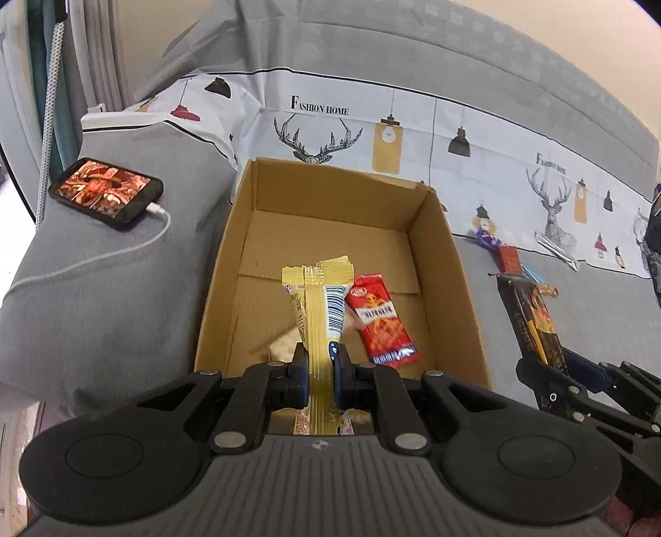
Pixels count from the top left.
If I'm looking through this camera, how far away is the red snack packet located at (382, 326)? 0.391 m
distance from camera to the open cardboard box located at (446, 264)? 0.386 m
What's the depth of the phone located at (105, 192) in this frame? 0.276 m
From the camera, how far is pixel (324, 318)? 0.145 m
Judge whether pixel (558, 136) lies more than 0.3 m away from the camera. yes
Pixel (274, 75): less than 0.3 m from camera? no
